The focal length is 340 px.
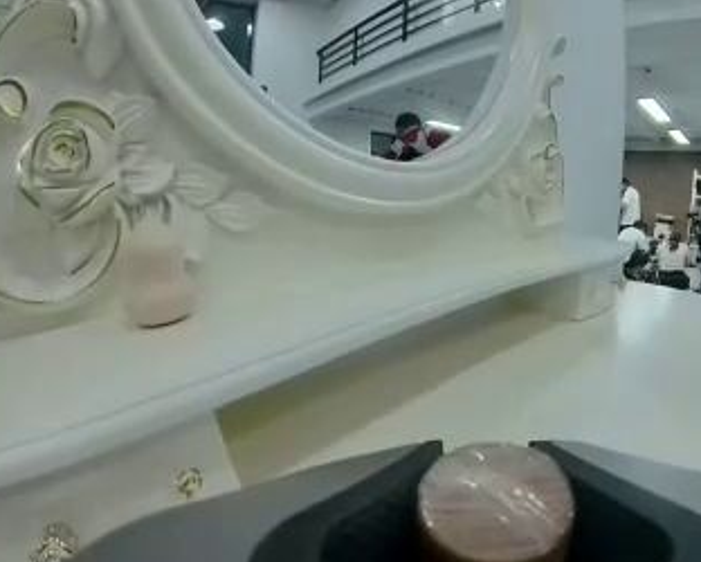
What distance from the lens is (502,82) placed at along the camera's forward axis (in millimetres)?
380

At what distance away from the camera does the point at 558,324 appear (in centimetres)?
35.2

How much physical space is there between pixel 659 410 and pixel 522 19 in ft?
1.705

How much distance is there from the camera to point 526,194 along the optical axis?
1.341 ft

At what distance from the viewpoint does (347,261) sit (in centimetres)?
29.8

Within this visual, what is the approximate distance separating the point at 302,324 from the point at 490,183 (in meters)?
0.294

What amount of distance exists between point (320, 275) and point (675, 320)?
0.444 m

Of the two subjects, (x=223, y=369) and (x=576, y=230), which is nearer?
(x=223, y=369)

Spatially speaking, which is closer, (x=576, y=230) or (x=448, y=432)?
(x=448, y=432)

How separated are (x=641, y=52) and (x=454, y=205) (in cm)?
361.7

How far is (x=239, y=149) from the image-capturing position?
0.234m

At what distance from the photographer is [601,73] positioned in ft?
1.715

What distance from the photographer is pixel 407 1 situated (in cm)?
361.8

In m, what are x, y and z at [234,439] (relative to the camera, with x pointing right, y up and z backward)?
(-0.085, -0.107, -0.236)

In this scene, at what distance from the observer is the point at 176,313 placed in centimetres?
20.3

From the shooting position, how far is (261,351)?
16.4cm

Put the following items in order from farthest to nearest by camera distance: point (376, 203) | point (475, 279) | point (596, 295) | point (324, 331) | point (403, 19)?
point (403, 19) → point (596, 295) → point (376, 203) → point (475, 279) → point (324, 331)

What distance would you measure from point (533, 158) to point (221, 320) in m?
0.418

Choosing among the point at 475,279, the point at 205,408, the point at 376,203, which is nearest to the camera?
the point at 205,408

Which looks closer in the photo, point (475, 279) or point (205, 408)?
point (205, 408)

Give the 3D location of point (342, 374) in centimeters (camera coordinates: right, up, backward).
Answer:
(-0.9, -8.3, -31.0)

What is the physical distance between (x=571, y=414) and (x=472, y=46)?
391.3cm

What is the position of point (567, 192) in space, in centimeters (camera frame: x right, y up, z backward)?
(35.9, 15.9, -48.7)
